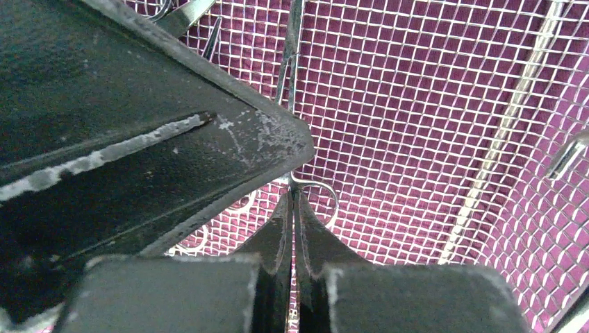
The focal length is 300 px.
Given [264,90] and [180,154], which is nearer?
[180,154]

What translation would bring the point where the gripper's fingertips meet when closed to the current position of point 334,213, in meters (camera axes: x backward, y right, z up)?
(-0.003, 0.021, -0.007)

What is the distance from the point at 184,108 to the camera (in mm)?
70

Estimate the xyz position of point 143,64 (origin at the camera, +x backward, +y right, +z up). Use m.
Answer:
(-0.063, -0.033, 0.022)

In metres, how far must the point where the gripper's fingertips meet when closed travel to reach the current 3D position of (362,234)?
0.04

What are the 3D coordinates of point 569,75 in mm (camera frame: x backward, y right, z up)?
(-108, 100, 33)

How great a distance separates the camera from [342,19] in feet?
0.39

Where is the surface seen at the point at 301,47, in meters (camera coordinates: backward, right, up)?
(-0.126, 0.002, 0.050)

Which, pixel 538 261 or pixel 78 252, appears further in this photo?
pixel 538 261

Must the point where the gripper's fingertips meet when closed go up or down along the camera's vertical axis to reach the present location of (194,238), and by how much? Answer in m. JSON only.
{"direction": "down", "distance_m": 0.027}

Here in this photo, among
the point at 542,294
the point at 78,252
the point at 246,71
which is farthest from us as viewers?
the point at 246,71

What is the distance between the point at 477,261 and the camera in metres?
0.14

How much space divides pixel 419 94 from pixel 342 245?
0.251 feet

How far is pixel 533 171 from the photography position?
0.399 ft

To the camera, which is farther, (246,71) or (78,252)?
(246,71)

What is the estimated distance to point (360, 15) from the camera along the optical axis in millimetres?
117

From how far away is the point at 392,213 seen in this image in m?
0.15

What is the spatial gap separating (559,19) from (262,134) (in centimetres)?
11.3

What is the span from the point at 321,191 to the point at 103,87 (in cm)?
10.8

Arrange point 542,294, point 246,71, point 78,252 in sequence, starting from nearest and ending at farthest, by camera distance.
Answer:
1. point 78,252
2. point 542,294
3. point 246,71

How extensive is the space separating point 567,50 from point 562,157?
1.70 inches

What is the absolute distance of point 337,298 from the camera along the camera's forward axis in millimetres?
32

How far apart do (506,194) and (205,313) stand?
0.14 metres

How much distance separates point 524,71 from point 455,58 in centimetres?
2.5

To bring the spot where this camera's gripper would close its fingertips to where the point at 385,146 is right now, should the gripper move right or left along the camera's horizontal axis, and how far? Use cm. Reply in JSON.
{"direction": "right", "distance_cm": 4.2}

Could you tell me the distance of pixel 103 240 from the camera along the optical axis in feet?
0.21

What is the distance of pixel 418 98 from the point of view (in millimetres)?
125
